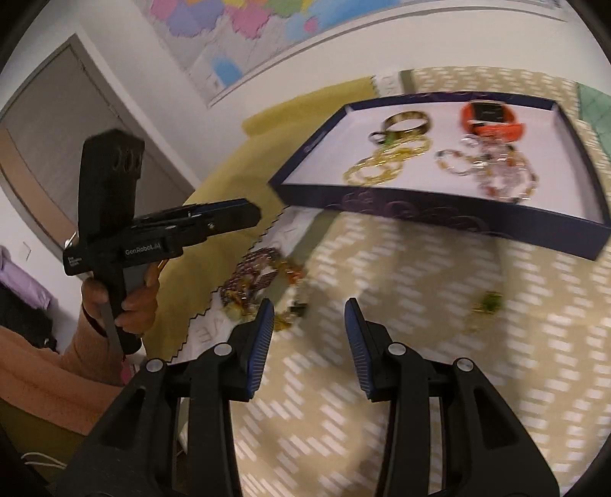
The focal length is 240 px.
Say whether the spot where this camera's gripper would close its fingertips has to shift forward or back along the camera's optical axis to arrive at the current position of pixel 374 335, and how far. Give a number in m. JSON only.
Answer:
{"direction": "back", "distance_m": 0.039}

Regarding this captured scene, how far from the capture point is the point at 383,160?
214 millimetres

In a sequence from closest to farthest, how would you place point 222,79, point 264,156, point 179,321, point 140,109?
point 179,321 → point 264,156 → point 222,79 → point 140,109

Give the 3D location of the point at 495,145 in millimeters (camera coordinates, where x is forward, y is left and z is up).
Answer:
(136, -157, 84)

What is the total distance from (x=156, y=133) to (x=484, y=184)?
1547 millimetres

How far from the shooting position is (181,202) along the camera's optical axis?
1.333m

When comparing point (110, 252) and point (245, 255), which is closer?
point (110, 252)

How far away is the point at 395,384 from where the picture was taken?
0.064m

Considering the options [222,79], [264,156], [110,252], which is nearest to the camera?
[110,252]

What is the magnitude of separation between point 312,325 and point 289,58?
0.490 m

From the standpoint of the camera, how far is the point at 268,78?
44.0cm

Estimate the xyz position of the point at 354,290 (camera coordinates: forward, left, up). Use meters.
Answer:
(0.149, -0.031, -0.029)

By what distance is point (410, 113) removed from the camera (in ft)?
0.783

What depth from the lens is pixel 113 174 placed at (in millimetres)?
127

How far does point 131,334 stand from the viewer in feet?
0.566

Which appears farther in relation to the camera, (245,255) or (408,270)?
(245,255)

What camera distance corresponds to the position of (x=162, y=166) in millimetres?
1188

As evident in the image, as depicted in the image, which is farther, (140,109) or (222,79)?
(140,109)

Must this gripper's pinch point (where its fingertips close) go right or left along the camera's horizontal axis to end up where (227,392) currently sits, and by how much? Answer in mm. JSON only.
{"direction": "left", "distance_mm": 27}

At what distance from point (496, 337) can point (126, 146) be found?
0.943ft

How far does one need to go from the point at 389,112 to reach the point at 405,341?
277 millimetres

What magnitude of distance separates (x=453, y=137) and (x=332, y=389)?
9.51 inches

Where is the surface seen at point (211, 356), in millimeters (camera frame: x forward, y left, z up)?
(70, 34, -39)

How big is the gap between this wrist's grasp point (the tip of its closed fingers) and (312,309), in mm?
28

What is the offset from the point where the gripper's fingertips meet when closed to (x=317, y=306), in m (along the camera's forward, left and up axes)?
(0.027, -0.005, -0.004)

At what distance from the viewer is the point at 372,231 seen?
0.174 m

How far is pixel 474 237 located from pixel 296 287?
0.132 metres
